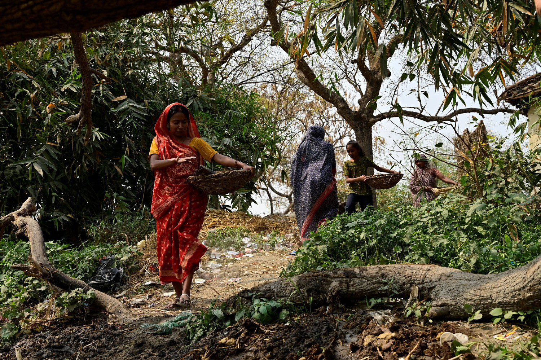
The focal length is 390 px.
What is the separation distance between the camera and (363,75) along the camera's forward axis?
381 inches

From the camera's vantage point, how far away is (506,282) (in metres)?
2.12

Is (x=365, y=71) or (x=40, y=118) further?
(x=365, y=71)

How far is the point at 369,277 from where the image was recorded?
2.62m

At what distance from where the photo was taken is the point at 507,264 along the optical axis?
102 inches

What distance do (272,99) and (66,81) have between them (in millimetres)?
7762

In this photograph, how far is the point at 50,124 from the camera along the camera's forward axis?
21.0ft

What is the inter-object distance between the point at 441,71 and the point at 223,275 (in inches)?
144

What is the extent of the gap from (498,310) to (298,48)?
2.50 meters

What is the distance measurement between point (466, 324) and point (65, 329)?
317cm

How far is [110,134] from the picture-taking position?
7.61m

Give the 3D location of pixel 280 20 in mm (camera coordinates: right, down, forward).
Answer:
(246, -3968, 9773)

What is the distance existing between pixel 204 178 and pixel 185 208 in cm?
43

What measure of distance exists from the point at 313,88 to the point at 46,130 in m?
5.41

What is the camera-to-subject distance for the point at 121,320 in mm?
3543

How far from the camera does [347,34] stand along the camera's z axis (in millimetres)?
3635

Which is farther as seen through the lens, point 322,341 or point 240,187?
point 240,187

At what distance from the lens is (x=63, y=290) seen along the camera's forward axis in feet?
13.1

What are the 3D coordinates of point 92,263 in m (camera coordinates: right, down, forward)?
(-2.30, 1.08, 5.09)

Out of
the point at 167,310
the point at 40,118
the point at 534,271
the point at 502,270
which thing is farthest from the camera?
the point at 40,118

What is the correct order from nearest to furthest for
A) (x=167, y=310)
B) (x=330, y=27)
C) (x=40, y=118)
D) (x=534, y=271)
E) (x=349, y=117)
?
(x=534, y=271)
(x=330, y=27)
(x=167, y=310)
(x=40, y=118)
(x=349, y=117)

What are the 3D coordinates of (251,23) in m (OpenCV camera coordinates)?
(-0.53, -4.34, 10.92)

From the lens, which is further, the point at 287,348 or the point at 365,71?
the point at 365,71
